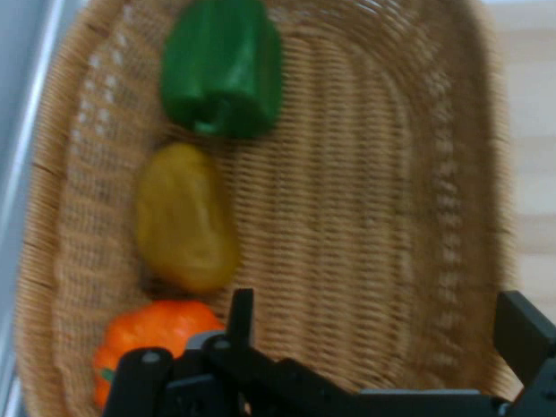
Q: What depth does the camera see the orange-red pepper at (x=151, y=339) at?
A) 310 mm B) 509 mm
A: A
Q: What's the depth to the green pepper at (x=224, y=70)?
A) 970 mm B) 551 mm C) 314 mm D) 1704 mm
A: C
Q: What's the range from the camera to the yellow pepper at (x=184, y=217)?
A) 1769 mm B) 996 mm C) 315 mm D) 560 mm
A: C
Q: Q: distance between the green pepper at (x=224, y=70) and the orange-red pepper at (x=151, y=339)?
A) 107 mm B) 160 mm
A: B
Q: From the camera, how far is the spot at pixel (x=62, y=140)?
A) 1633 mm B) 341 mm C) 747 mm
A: B
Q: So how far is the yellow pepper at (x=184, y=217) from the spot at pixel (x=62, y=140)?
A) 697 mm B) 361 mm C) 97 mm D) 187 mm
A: C
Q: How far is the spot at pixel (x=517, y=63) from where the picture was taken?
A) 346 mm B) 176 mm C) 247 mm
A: A
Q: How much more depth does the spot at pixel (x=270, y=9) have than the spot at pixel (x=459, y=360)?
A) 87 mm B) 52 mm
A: A
